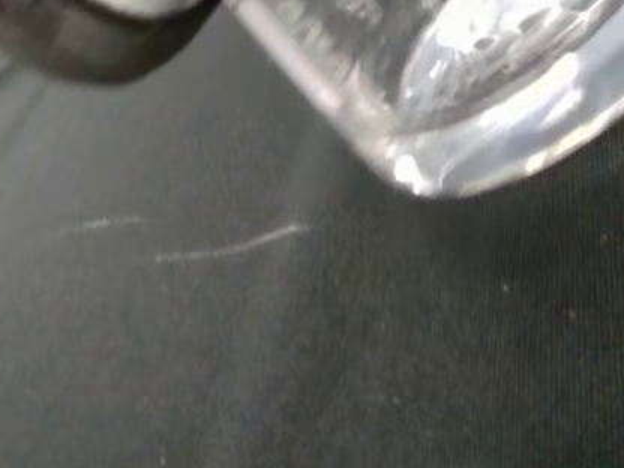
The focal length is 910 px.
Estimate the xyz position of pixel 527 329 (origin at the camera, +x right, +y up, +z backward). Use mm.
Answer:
(28, -13, -121)

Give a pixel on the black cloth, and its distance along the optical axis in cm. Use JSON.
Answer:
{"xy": [260, 441], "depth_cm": 14.6}

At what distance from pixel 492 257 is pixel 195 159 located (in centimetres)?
12.4

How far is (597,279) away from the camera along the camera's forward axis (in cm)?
11.8

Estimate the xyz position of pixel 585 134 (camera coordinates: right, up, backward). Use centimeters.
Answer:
(4.0, 1.5, -13.7)

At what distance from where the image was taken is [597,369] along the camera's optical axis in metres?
0.110

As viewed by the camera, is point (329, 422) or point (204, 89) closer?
point (329, 422)

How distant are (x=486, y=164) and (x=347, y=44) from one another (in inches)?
1.18

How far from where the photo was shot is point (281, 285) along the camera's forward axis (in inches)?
6.77

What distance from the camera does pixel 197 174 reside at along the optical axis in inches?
9.25

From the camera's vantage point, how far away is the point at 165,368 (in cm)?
18.3

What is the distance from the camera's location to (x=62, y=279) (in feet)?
0.842

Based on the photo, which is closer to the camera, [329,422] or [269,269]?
[329,422]

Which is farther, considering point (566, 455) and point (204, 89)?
point (204, 89)

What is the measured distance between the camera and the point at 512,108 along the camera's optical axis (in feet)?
0.473

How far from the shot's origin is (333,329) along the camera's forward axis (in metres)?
0.151

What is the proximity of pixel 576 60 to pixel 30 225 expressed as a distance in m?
0.219

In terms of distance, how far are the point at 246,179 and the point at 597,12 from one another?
0.311 ft
